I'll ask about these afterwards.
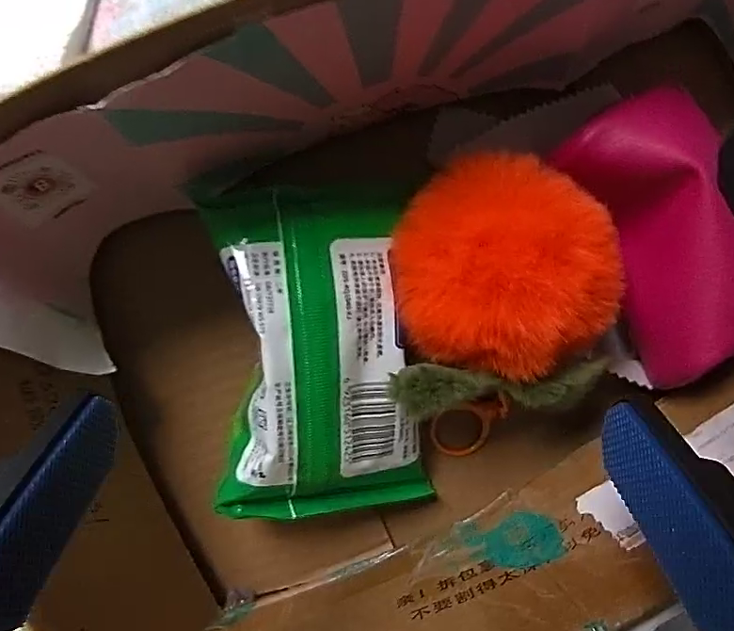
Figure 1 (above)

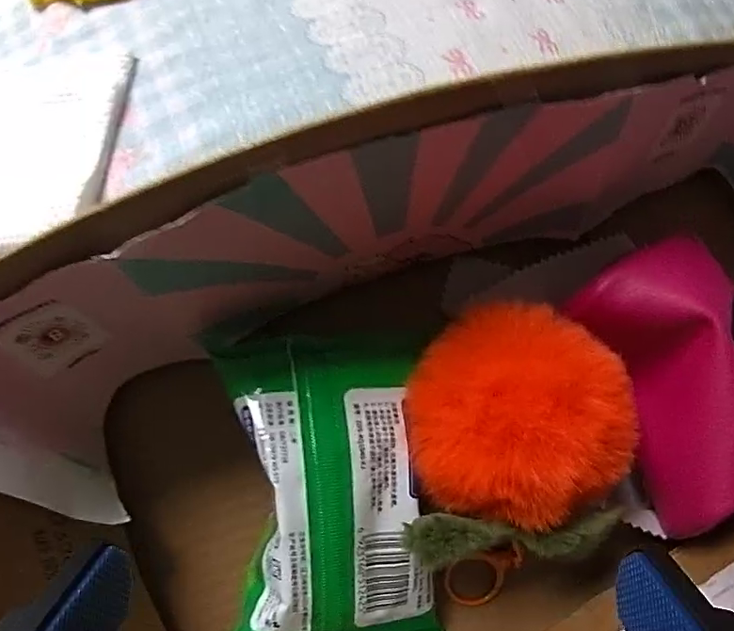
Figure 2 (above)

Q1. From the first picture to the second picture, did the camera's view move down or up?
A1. up

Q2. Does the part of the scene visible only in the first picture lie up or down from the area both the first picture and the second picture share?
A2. down

